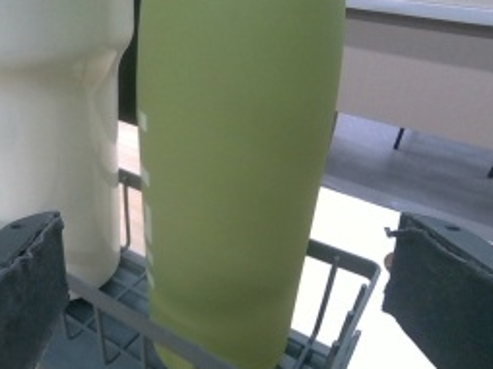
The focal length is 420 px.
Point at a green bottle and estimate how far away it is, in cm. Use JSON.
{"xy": [241, 28], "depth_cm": 11.1}
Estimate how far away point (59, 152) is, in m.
0.200
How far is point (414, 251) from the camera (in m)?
0.089
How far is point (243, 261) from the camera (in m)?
0.151
